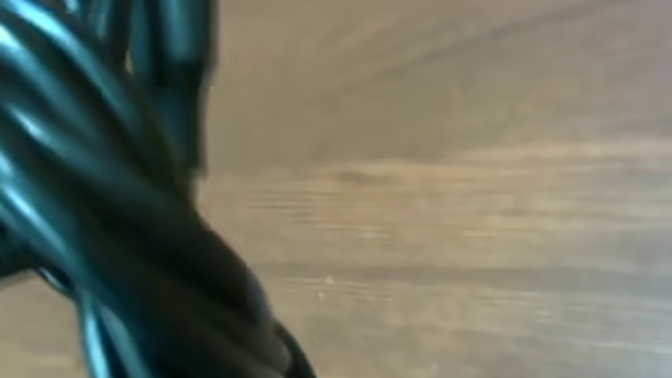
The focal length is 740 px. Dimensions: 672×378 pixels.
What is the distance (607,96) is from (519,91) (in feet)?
0.170

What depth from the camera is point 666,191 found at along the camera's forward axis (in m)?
0.372

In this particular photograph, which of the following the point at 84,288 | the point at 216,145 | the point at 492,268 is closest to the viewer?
the point at 84,288

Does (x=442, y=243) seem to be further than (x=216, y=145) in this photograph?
No

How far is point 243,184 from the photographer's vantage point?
22.19 inches

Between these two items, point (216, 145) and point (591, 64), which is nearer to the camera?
point (591, 64)

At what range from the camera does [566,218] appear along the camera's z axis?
39.5 centimetres

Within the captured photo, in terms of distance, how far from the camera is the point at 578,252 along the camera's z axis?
381 millimetres

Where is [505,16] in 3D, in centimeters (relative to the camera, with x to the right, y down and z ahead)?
(10.3, -10.5, 48.8)

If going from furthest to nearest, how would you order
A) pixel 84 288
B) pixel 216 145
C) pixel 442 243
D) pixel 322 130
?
pixel 216 145, pixel 322 130, pixel 442 243, pixel 84 288

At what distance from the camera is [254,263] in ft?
1.690

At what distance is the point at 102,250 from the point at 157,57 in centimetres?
2.8

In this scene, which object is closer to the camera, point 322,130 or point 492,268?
point 492,268

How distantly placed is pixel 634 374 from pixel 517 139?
152 millimetres

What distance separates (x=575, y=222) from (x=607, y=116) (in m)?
0.062

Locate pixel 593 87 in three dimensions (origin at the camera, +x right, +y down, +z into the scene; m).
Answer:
(0.136, -0.053, 0.425)

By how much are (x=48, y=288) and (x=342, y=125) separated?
1.102 ft

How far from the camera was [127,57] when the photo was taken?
3.37 inches

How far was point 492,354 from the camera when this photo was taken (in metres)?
0.380

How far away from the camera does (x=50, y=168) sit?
67 mm

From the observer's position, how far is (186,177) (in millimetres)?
77

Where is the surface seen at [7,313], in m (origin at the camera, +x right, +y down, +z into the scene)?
(-0.328, 0.123, 0.691)

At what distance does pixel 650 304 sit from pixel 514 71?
0.560 ft
